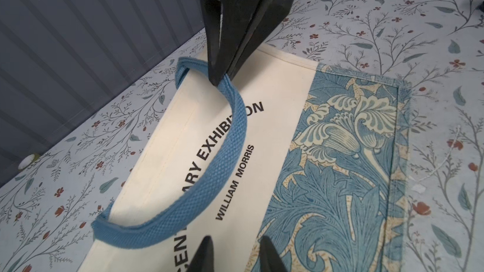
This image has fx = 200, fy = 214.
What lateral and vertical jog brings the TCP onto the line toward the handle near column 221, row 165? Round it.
left: 1 centimeter and up: 0 centimeters
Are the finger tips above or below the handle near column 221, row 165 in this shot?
below
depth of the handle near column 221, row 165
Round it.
roughly 15 centimeters
